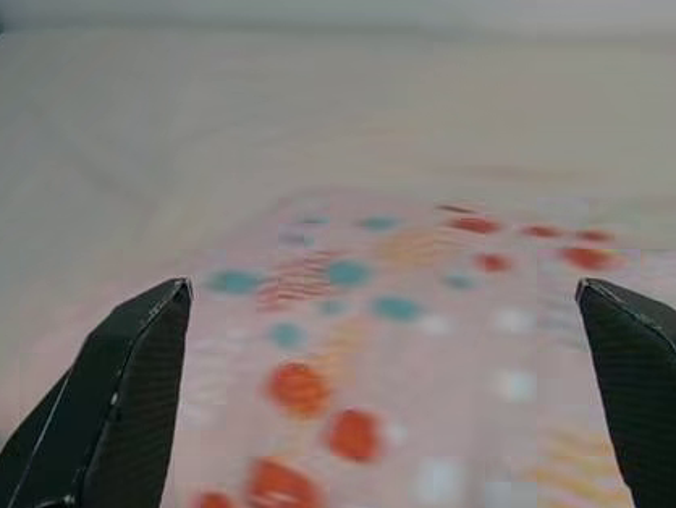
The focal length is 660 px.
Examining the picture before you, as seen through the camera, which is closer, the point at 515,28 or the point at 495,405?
the point at 495,405

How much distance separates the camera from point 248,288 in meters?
0.402

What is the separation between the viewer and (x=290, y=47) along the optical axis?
0.940 meters

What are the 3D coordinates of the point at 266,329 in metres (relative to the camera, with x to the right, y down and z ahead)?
(-0.042, 0.043, 0.382)

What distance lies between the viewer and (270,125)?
825mm

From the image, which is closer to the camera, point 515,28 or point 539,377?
point 539,377

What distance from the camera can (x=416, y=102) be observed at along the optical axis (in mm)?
814

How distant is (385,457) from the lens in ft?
1.067

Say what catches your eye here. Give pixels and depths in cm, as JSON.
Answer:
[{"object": "pillow", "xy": [380, 403], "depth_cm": 33.9}]

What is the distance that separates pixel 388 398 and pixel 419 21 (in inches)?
28.08

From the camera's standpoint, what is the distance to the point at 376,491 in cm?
32.1

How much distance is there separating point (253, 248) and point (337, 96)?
1.511ft

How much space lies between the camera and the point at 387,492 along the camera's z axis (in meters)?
0.319

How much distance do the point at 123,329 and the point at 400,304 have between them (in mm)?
291

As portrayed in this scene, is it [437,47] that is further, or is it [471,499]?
[437,47]

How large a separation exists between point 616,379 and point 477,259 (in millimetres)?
294

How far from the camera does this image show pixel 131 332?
0.089 meters

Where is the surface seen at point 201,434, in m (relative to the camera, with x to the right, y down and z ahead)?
(-0.075, 0.098, 0.363)
